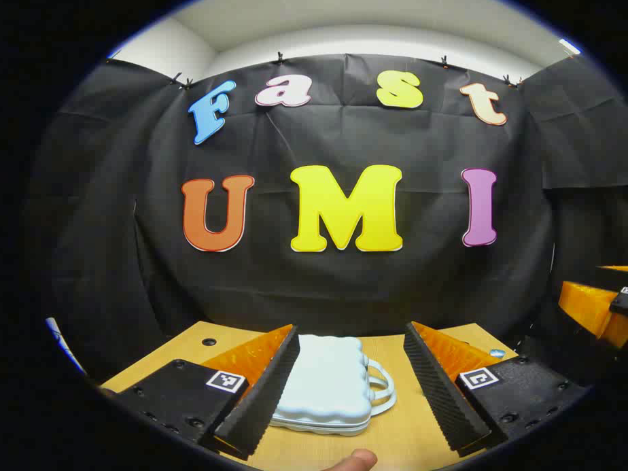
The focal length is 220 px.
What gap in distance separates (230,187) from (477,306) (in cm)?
100.6

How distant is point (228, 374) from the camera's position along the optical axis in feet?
0.233

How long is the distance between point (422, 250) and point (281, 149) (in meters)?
0.593

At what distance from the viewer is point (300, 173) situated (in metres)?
0.651

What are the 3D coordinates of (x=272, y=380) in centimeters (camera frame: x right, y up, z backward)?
(-2.4, -7.6, -7.8)

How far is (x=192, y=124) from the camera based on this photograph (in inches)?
28.33

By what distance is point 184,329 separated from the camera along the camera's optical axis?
743 millimetres

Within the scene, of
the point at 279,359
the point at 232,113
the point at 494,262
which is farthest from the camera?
the point at 232,113

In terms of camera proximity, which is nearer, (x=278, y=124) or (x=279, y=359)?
(x=279, y=359)

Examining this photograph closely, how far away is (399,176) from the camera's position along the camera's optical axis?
1.995ft

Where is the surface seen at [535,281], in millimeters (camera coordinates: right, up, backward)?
(849, -215, -486)

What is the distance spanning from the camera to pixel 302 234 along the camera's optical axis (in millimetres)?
653

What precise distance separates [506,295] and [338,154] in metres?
0.843

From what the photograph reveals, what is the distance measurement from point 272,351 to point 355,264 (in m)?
0.553

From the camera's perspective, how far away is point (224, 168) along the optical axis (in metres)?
0.698

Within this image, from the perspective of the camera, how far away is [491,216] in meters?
0.550

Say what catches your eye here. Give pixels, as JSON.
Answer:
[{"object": "pale blue suitcase", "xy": [328, 385]}, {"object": "wooden table", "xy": [397, 439]}]

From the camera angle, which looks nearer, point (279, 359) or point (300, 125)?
point (279, 359)
